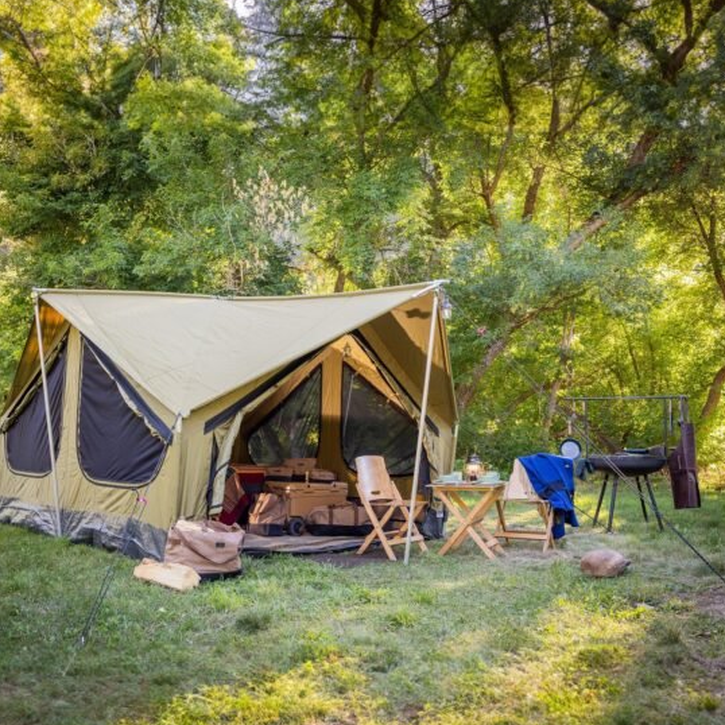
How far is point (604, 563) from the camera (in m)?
4.537
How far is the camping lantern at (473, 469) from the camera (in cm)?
571.5
